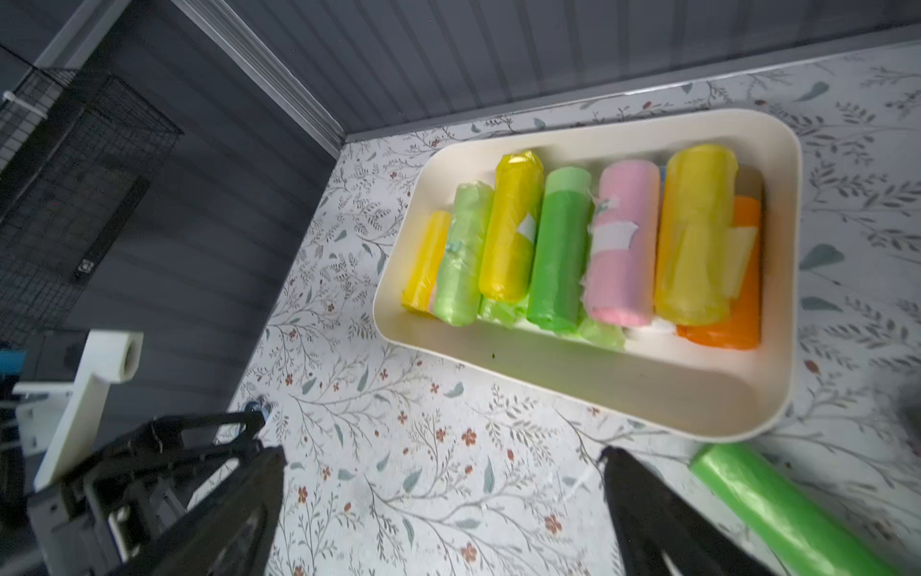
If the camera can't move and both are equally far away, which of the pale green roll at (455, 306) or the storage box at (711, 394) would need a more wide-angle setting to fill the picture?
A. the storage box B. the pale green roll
A
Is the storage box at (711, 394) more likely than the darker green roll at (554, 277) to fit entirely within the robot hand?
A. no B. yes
A
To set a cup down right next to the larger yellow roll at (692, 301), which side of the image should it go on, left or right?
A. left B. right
B
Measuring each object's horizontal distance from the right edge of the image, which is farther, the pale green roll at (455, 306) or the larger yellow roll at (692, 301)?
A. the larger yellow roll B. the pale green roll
B
